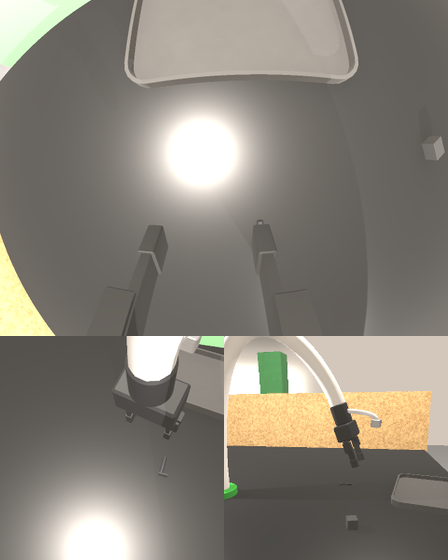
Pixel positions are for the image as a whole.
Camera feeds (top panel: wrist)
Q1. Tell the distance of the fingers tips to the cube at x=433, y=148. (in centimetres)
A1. approx. 26.9 centimetres

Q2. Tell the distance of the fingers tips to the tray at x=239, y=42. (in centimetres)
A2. approx. 17.5 centimetres

